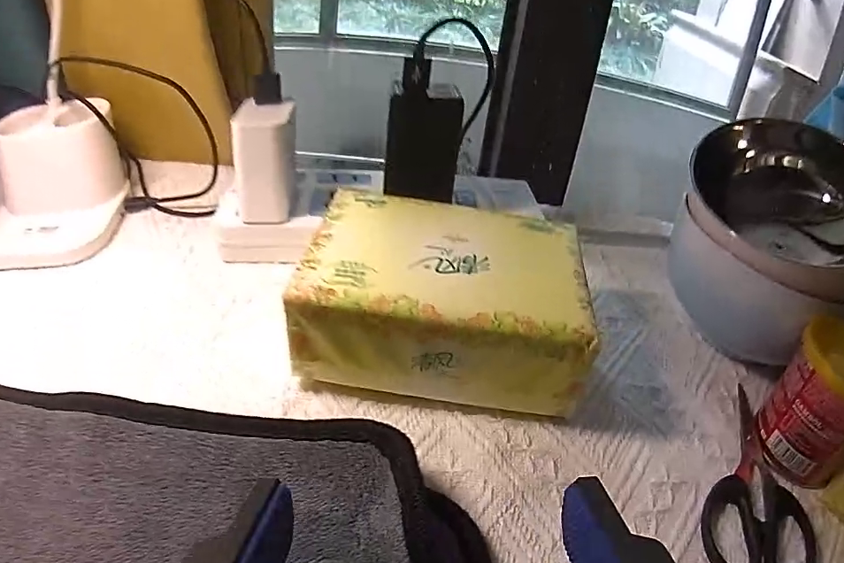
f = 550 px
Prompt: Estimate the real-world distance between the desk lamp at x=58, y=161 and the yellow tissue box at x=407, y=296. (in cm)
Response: 25.1 cm

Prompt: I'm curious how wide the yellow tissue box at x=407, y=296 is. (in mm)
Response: 118 mm

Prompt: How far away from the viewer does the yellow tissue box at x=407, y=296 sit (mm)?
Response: 201 mm

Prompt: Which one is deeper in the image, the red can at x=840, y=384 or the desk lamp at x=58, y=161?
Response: the desk lamp

